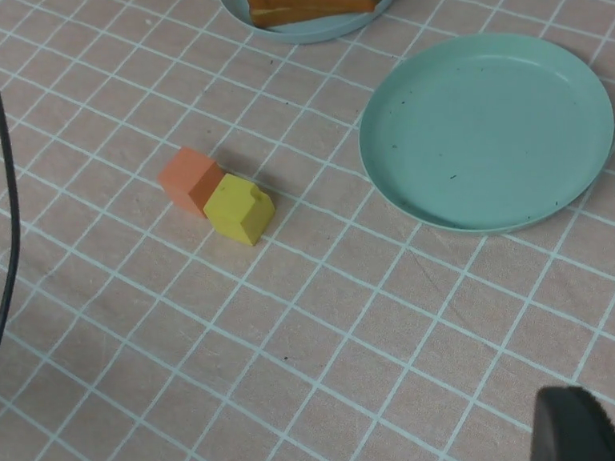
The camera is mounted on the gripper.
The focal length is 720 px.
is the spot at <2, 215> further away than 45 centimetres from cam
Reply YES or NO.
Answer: YES
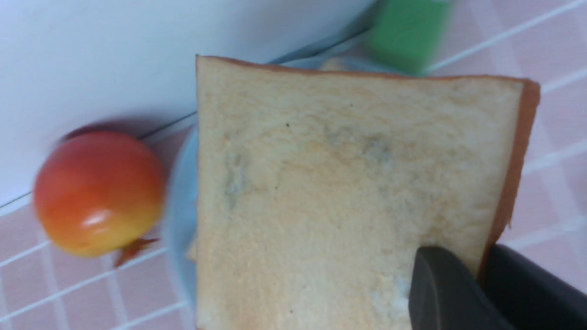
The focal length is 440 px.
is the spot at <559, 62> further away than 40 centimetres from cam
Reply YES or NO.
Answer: NO
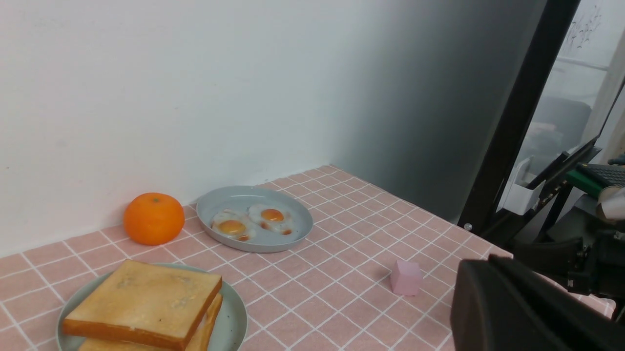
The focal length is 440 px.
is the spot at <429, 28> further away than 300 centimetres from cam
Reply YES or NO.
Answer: NO
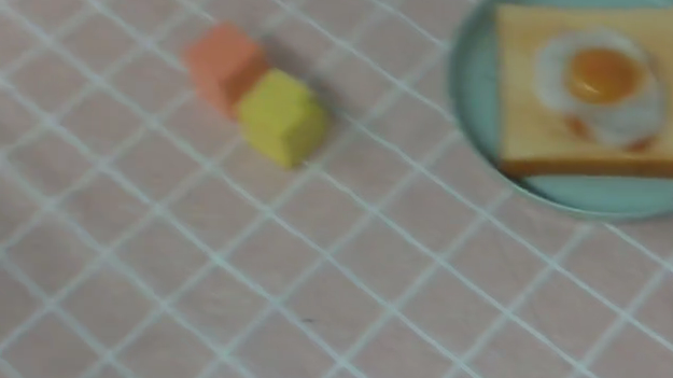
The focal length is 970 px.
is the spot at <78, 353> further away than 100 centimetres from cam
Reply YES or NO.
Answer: NO
